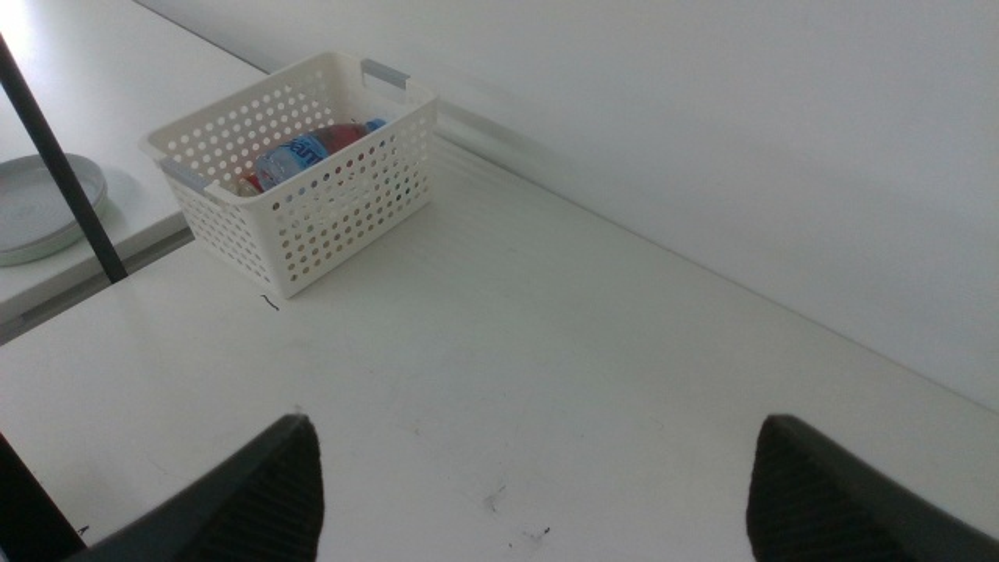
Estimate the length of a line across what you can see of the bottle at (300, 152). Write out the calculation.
True size ≈ 13.0 cm
Edge pixels: (257, 176), (355, 123)
Size in pixels = √((355 - 257)² + (176 - 123)²) = 111 px
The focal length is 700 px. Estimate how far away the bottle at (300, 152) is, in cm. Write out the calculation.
Depth = focal length × true size / size in pixels = 700 × 13.0 / 111 = 82.0 cm
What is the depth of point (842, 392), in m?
0.668
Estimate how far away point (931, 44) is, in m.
0.517
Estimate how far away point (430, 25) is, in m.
0.887
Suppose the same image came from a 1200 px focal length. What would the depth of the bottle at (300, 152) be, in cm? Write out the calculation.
Depth = focal length × true size / size in pixels = 1200 × 13.0 / 111 = 140.5 cm
